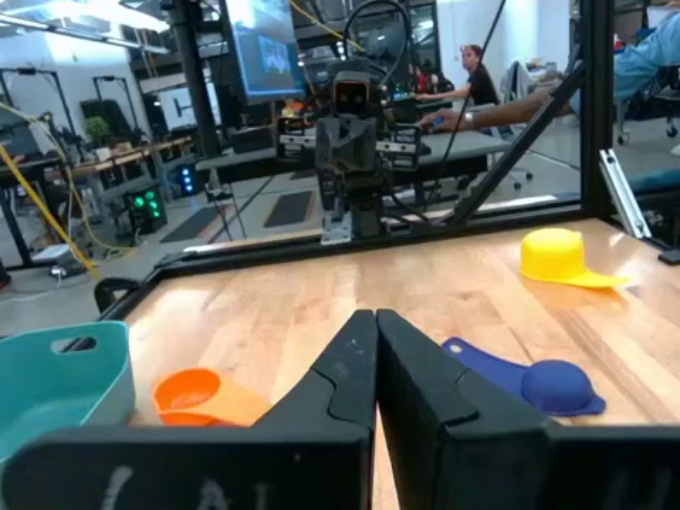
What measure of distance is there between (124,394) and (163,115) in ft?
17.848

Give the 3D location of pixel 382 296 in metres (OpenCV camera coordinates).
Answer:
(0.053, 0.052, 0.582)

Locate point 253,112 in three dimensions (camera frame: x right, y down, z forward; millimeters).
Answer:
(-221, -361, 1169)

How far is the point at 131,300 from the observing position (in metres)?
0.676

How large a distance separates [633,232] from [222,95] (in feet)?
3.235

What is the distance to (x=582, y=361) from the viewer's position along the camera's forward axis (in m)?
0.393

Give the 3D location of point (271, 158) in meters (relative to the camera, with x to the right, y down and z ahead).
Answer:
(-0.168, -0.237, 1.129)

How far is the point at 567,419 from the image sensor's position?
331 mm

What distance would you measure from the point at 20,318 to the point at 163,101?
120.18 inches

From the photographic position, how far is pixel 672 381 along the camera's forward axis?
13.89 inches

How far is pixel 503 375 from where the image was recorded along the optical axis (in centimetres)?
38.9

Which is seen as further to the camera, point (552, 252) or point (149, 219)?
point (149, 219)

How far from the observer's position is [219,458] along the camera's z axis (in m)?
0.035

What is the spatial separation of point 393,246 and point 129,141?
4.968m

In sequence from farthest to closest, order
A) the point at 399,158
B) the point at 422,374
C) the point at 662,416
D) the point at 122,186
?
the point at 122,186 → the point at 399,158 → the point at 662,416 → the point at 422,374

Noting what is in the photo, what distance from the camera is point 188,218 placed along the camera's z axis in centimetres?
500.1

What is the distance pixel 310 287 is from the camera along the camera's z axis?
0.645m

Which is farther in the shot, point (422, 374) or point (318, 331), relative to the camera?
point (318, 331)

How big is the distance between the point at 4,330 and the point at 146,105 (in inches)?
124.14

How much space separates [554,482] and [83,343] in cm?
49.4

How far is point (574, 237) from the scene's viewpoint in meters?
0.544

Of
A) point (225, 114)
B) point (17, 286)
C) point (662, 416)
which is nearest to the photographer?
point (662, 416)
